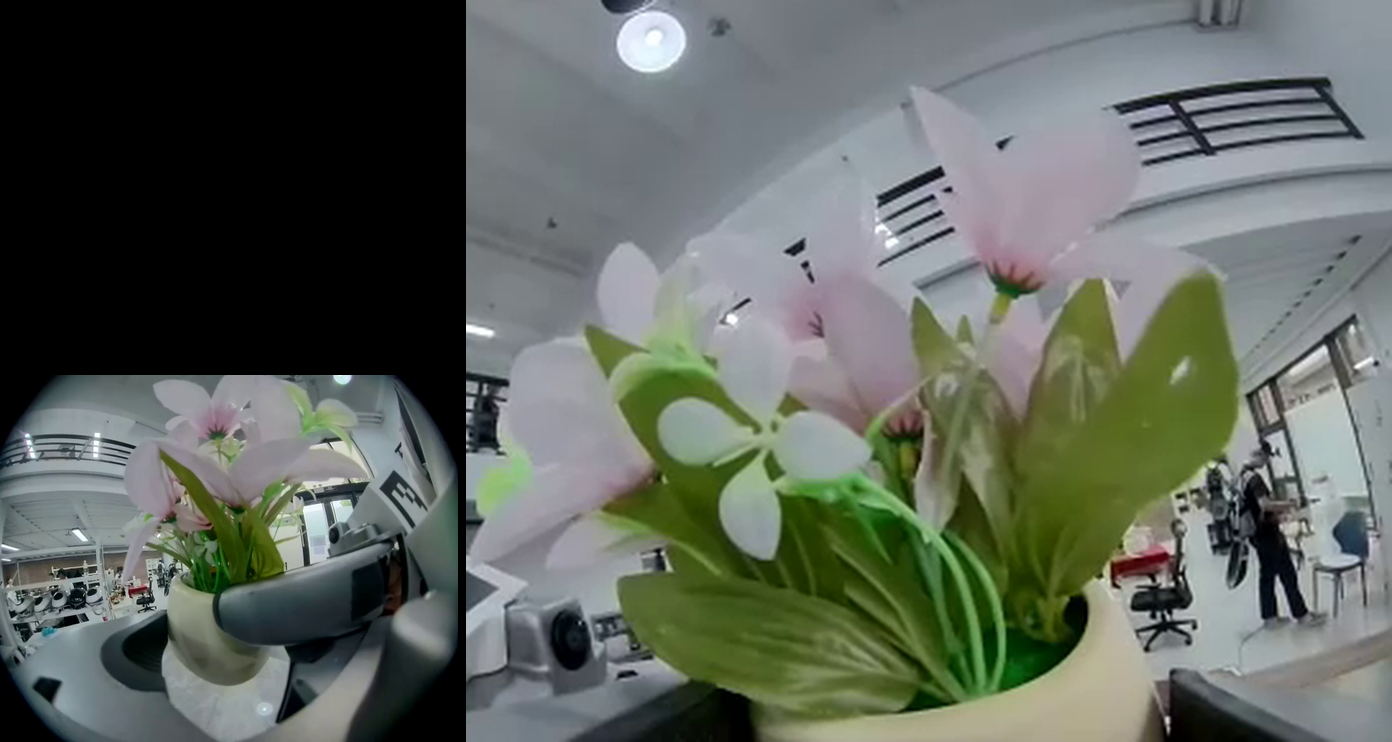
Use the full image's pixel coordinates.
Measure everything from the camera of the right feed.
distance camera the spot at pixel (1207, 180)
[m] 1.739 meters
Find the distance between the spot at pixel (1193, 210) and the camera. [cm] 180.1 centimeters
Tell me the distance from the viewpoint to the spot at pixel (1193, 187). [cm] 177.0 centimeters
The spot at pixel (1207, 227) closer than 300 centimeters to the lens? Yep
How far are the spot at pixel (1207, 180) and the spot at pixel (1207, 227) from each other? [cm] 25.7 centimeters
